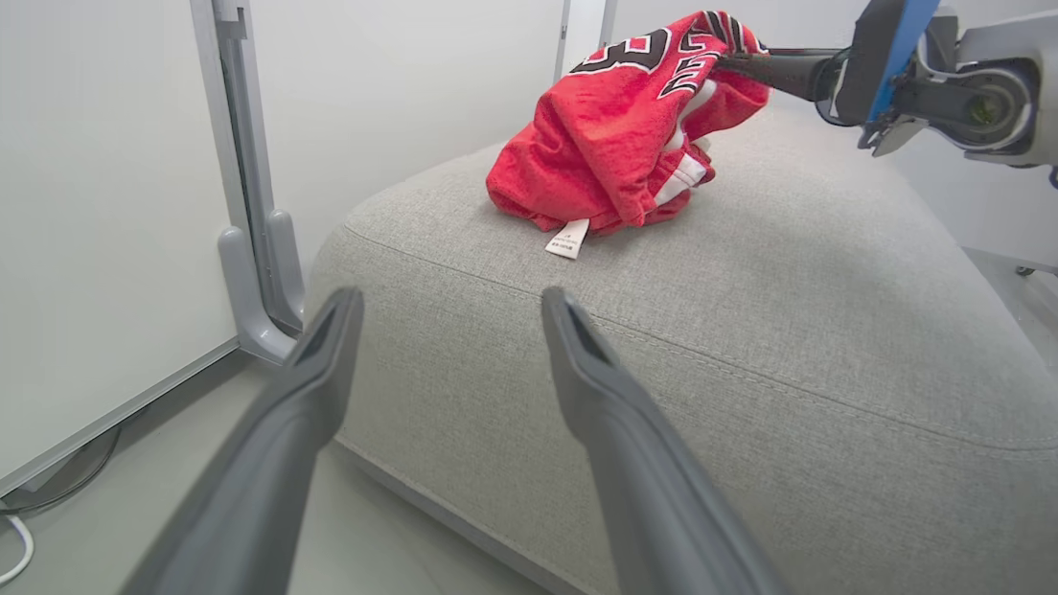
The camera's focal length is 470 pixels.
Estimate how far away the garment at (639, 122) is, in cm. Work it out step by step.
Physical size ≈ 20.4 cm
Edge pixels: (539, 226), (738, 22)
Size in the image = √((738 - 539)² + (226 - 22)²) = 285 px
Distance from the camera = focal length × physical size / size in the image = 470 × 20.4 / 285 = 33.6 cm
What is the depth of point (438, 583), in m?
0.468
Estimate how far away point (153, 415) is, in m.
0.640
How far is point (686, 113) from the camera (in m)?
0.333
